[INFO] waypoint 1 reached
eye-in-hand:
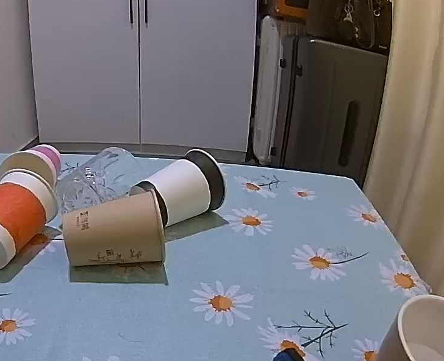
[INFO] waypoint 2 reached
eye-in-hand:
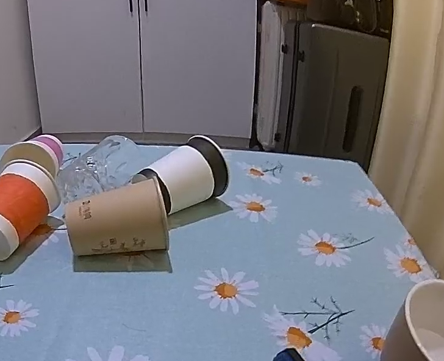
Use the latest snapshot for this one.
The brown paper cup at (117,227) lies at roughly 31.1cm from the camera.
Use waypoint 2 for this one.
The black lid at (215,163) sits 41.3cm from the camera.
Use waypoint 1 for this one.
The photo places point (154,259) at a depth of 33.1cm.
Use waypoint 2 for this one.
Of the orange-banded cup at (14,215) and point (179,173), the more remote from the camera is point (179,173).
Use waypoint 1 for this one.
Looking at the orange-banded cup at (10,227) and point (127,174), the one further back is point (127,174).
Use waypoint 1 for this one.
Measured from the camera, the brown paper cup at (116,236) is 31.1cm away.
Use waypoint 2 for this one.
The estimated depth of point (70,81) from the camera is 159.4cm.
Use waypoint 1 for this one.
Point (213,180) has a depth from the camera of 41.8cm.
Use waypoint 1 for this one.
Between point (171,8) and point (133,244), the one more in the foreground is point (133,244).
